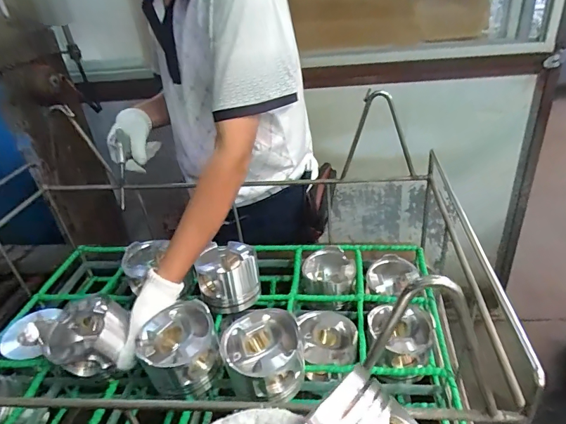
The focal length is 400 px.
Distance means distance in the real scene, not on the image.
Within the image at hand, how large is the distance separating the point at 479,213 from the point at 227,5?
1.184 metres

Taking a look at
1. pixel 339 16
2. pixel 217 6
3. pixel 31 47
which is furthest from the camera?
pixel 339 16

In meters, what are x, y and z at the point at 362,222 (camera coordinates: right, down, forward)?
(0.298, 0.041, 1.468)

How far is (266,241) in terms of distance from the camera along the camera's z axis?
36.88 inches

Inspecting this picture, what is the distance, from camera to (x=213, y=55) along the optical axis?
0.678 meters

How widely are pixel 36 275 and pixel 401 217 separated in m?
1.142

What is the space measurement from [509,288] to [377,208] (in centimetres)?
76.6

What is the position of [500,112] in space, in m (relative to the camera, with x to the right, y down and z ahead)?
(0.656, -0.300, 1.156)

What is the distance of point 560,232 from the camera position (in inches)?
61.50

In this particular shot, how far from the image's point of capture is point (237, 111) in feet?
2.181

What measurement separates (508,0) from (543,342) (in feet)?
4.194

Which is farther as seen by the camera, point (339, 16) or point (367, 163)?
point (367, 163)

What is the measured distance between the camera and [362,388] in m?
0.270

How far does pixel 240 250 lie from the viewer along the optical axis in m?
0.765

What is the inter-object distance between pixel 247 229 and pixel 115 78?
767mm

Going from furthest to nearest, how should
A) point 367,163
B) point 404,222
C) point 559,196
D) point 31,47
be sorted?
point 559,196
point 404,222
point 367,163
point 31,47

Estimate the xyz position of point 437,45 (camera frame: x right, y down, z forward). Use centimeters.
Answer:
(43.3, -46.7, 108.5)

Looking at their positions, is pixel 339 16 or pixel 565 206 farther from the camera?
pixel 565 206

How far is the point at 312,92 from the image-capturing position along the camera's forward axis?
1.209 meters

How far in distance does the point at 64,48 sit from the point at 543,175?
1.829m

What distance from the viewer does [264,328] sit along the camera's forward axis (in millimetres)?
606

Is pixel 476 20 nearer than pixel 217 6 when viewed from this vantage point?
No

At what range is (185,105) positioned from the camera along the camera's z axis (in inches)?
32.17
